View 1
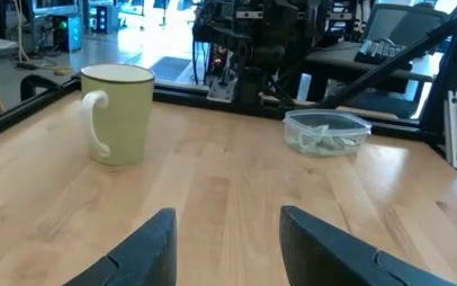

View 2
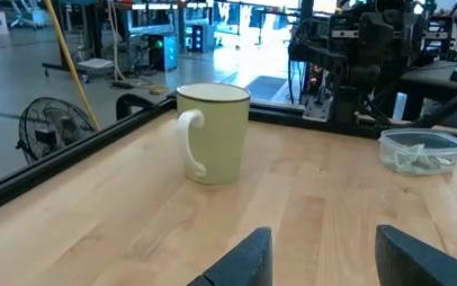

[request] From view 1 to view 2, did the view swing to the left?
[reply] yes
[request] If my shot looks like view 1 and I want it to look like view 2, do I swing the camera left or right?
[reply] left
